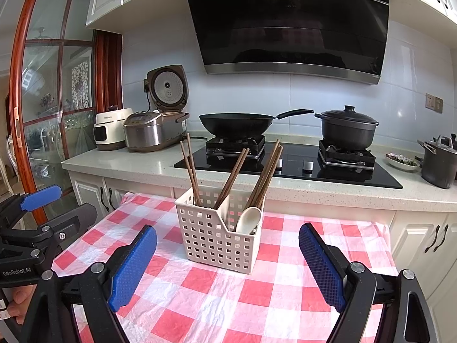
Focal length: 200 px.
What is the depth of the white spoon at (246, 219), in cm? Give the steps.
True size ≈ 3.7 cm
Endpoints: (239, 217), (258, 224)
Apparent size = √((258 − 239)² + (224 − 217)²) = 20 px
Depth = focal length × true size ÷ apparent size = 200 × 3.7 ÷ 20 = 37.0 cm
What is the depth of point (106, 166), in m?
0.73
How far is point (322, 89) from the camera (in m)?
0.89
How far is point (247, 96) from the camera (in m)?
1.03
